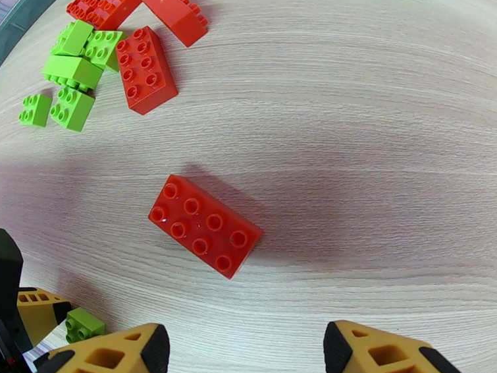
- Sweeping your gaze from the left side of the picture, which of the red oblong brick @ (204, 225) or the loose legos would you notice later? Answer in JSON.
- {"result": "the red oblong brick"}
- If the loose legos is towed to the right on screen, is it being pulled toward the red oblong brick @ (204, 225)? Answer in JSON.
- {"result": "yes"}
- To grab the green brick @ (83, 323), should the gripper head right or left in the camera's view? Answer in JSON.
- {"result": "left"}
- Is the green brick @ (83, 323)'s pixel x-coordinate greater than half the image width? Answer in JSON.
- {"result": "no"}
